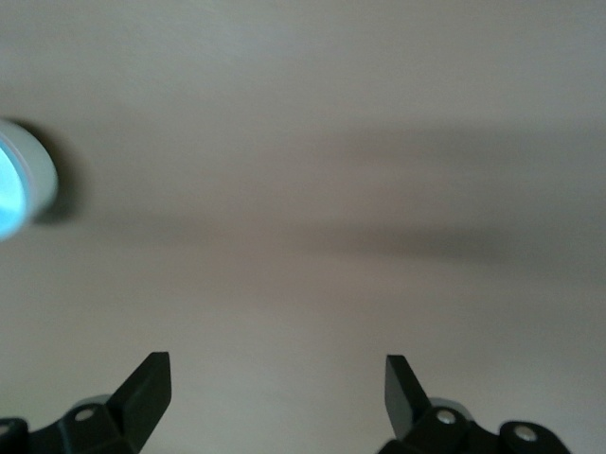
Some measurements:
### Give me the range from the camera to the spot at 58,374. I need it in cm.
51.9 cm

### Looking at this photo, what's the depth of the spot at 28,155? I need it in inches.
14.0 in

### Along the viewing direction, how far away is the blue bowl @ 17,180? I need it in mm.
350 mm

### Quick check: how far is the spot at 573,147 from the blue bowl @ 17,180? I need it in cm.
52.6 cm

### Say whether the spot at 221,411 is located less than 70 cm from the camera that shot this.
yep

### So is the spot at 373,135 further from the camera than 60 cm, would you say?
nope

